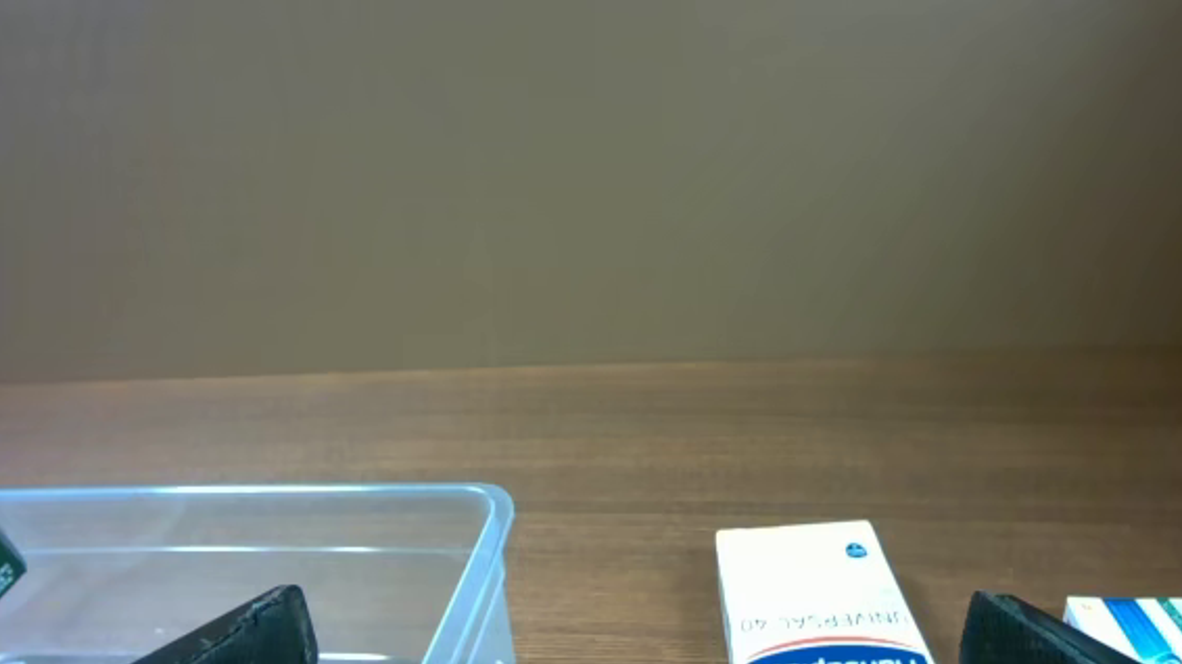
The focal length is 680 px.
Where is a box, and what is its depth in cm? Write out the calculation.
Position in the image: (832, 660)
Edge pixels: (727, 643), (913, 621)
Apparent span = √((913 − 727)² + (643 − 621)²) = 187 px
Real span ≈ 8.0 cm
Distance = focal length × real span ÷ apparent span = 680 × 8.0 ÷ 187 = 29.1 cm
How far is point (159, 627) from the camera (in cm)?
35.1
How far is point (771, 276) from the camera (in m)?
0.60
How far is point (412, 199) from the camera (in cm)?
58.3
